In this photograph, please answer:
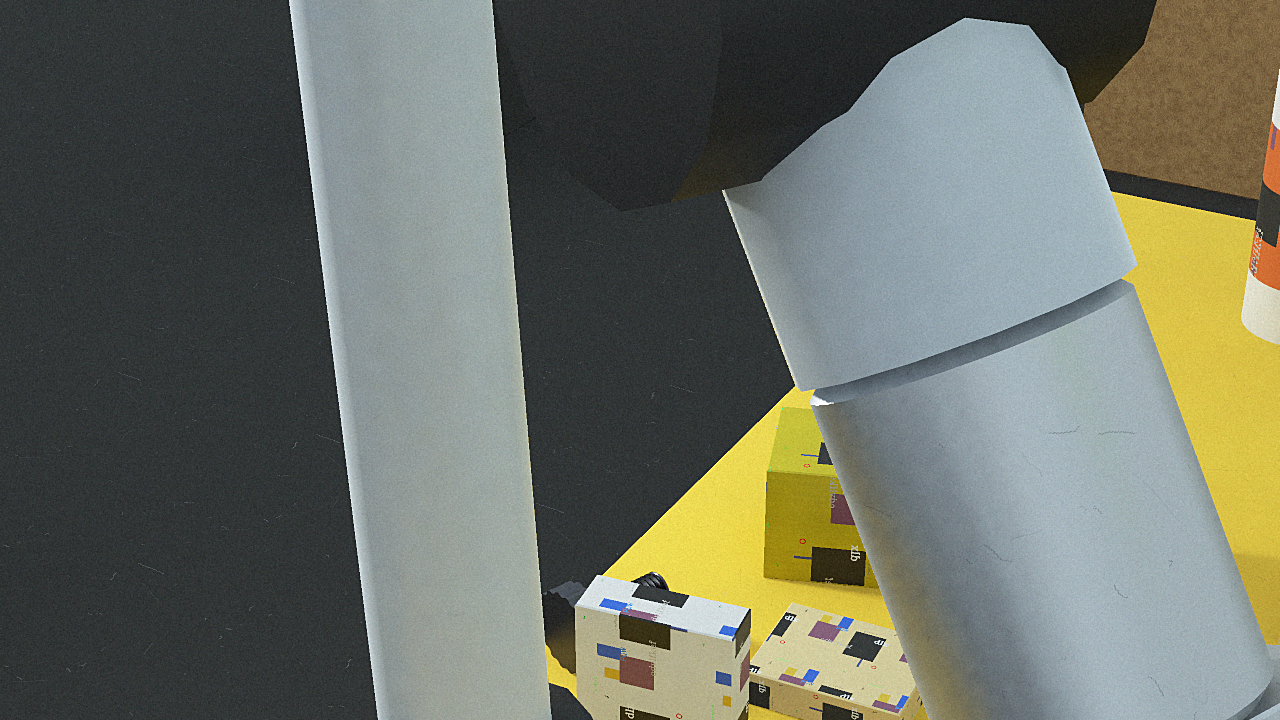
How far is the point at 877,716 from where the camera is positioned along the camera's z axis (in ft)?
3.351

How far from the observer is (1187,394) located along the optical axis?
52.74 inches

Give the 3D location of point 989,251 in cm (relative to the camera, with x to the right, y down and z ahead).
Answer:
(5.3, -1.6, 30.8)

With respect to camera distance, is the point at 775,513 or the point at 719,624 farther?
the point at 775,513

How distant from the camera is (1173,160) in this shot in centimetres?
351.9

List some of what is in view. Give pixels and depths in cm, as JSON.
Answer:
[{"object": "box", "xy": [832, 669], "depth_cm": 104.7}]

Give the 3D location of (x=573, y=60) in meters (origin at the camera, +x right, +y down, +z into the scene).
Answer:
(-0.011, -0.049, 0.329)

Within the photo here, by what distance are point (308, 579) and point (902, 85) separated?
2257mm

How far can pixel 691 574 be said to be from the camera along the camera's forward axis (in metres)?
1.160

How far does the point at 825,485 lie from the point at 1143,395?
0.804m

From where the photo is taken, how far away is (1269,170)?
1.367m

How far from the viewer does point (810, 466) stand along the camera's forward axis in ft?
3.688

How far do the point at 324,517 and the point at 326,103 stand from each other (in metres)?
2.073

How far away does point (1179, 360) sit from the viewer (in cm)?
138.1

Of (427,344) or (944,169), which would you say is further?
(427,344)

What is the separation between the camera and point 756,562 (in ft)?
3.839

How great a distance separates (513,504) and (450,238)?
0.312 ft

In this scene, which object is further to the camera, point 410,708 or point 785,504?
point 785,504
